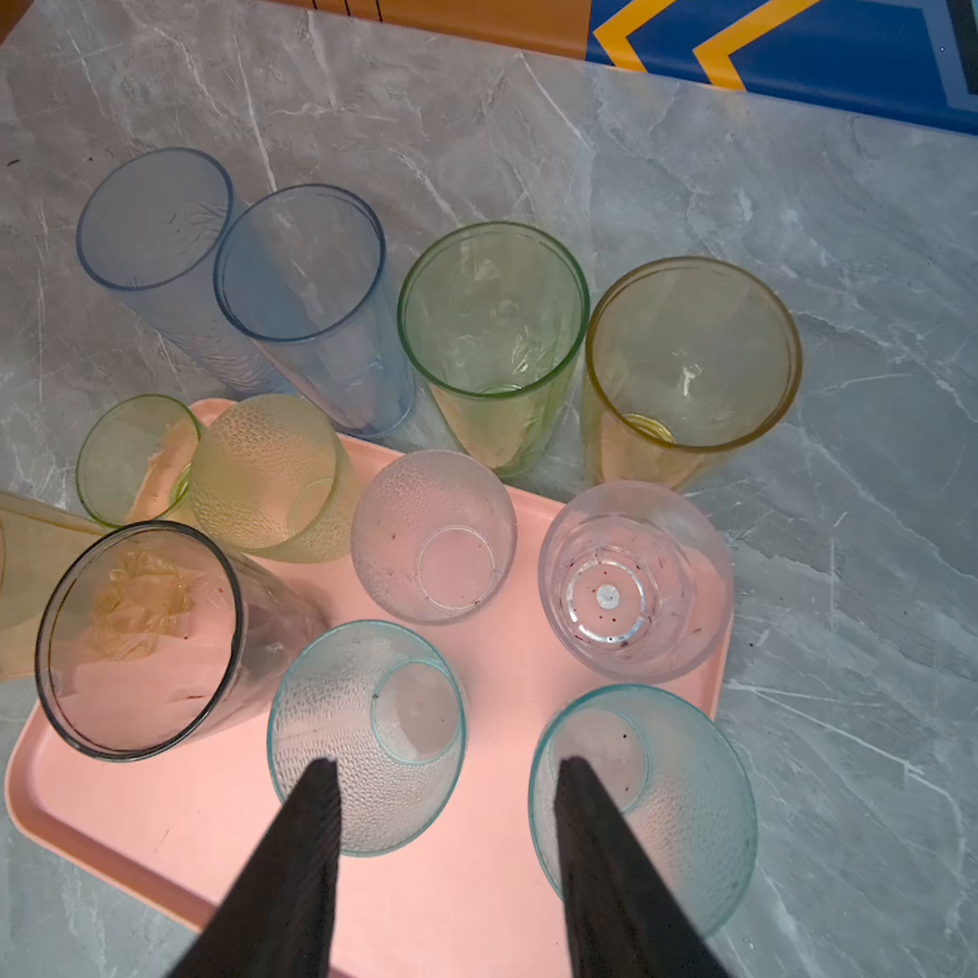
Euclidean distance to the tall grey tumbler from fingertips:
33.2 cm
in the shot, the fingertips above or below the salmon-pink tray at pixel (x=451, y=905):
above
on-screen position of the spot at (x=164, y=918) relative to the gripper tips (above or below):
below
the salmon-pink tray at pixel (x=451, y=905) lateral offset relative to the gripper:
0.5 cm to the left
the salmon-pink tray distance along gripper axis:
10.4 cm
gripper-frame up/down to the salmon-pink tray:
23.3 cm down
